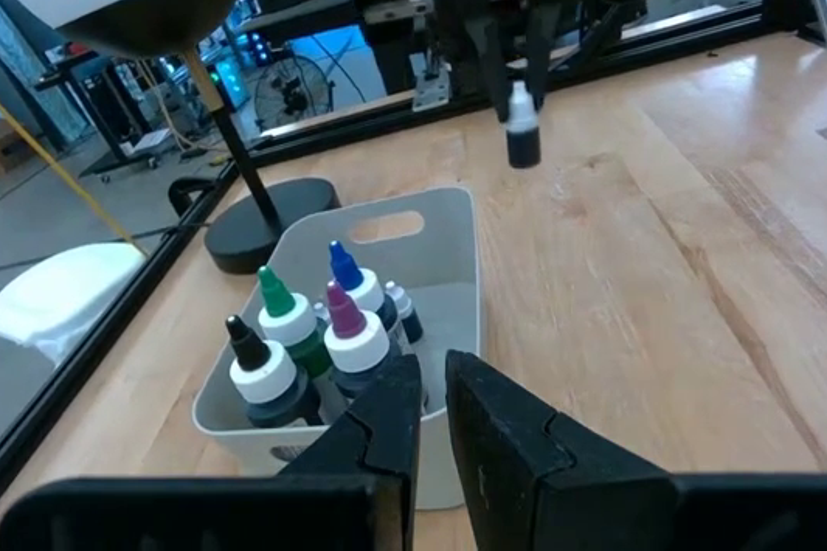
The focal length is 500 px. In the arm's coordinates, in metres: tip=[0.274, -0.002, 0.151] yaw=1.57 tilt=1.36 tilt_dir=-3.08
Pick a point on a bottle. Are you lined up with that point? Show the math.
Bottle: at (520, 129)
Where the gripper would land if lowered vertically: below the image
Offset right in the image ≈ 0.062 m
Offset up in the image ≈ 0.198 m
Image right, in the arm's axes = (cos(yaw), sin(yaw)) = (cos(1.57), sin(1.57)) = (0.001, 1.000)
Image up, in the arm's axes = (-sin(yaw), cos(yaw)) = (-1.000, 0.001)
Move = offset right × image right + offset up × image up = 0.062 × (0.001, 1.000) + 0.198 × (-1.000, 0.001) = (-0.198, 0.062) m
Target = tip + move = (0.274, -0.002) + (-0.198, 0.062) = (0.076, 0.060) m
Length of the move = √((-0.198)² + 0.062²) = 0.207 m
Lined up (within 0.02 m)? 0.207 ≥ 0.02, so no
